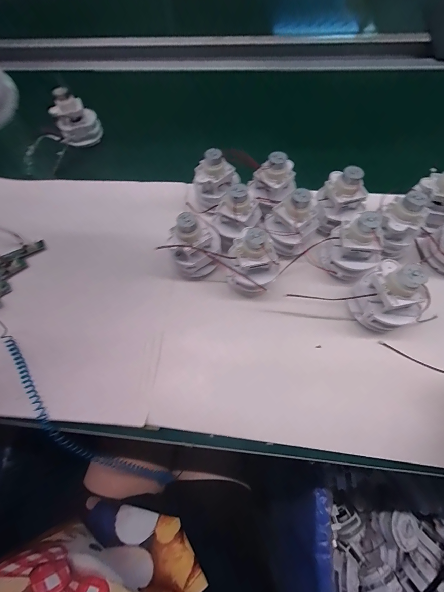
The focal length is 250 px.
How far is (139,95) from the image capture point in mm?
617

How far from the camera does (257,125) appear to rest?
0.770m

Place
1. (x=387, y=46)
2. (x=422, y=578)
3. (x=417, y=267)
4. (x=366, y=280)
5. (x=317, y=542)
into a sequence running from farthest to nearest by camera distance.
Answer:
(x=387, y=46), (x=422, y=578), (x=317, y=542), (x=366, y=280), (x=417, y=267)

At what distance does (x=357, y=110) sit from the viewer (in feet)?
2.441

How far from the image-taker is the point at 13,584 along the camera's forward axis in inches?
7.07

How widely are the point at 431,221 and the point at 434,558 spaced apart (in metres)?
0.691

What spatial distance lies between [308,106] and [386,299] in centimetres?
71.9

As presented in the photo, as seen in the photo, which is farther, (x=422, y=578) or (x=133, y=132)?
(x=133, y=132)

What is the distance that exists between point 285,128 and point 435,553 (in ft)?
3.685

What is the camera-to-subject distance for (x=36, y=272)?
378mm

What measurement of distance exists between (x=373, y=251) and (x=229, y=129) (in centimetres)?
72.3

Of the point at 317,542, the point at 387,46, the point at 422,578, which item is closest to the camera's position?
the point at 317,542

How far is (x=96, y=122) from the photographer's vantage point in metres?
0.495

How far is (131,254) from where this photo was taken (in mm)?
396

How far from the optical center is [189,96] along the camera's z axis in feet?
2.290

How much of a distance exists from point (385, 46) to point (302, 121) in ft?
0.854

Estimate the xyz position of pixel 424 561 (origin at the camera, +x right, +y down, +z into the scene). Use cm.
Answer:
(42.8, 56.0, 52.2)

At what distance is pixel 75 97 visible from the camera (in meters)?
0.464

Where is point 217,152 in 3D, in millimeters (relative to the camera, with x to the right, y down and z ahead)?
(-7, -196, 340)

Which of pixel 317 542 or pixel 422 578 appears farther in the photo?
pixel 422 578

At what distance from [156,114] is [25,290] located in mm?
626

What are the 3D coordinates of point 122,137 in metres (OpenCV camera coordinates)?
(-0.282, -0.449, 0.702)

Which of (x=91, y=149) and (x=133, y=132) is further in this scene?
(x=133, y=132)
